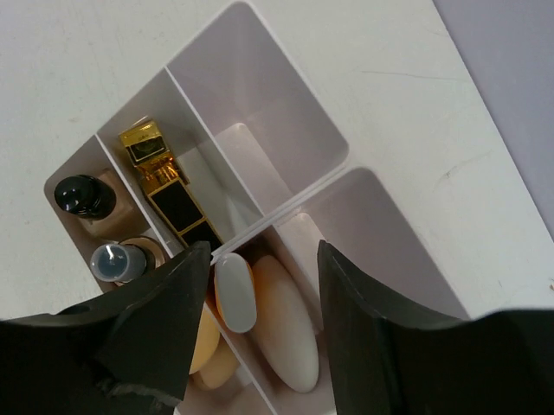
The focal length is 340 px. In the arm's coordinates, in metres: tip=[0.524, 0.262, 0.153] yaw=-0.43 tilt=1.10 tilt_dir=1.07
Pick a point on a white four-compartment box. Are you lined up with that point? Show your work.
White four-compartment box: pixel (278, 181)
Spot straight below the gripper: (255, 258)
Offset right in the image ≈ 0.023 m
Offset up in the image ≈ 0.068 m
Image right, in the arm's axes = (cos(yaw), sin(yaw)) = (cos(-0.43), sin(-0.43)) = (0.909, -0.417)
Image up, in the arm's axes = (-sin(yaw), cos(yaw)) = (0.417, 0.909)
Move = offset right * image right + offset up * image up = 0.023 * (0.909, -0.417) + 0.068 * (0.417, 0.909) = (0.049, 0.052) m
New position = tip + move = (0.524, 0.262) + (0.049, 0.052) = (0.573, 0.314) m
Length of the move = sqrt(0.049^2 + 0.052^2) = 0.071 m
Lined up (within 0.02 m)? 0.071 >= 0.02, so no
